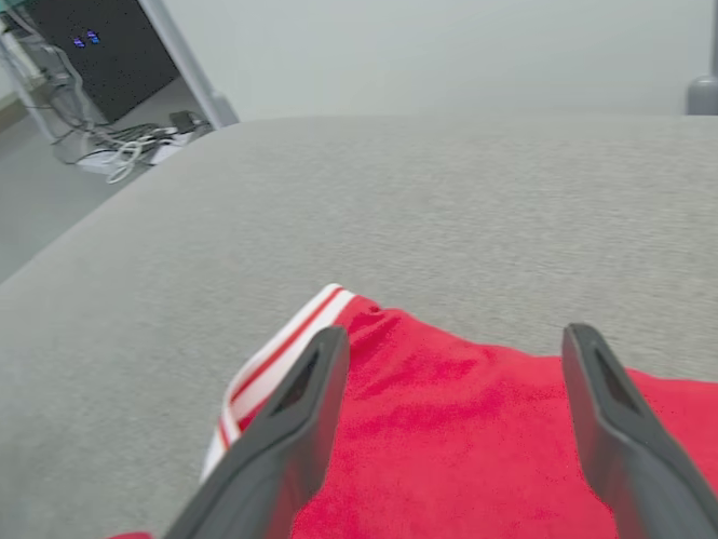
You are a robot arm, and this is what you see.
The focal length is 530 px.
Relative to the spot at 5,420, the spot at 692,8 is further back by 191 mm.
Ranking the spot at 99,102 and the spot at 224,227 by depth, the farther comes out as the spot at 99,102.
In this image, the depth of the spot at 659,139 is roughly 341 mm.
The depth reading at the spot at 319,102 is 1091 mm.
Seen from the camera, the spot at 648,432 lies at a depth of 73 mm.
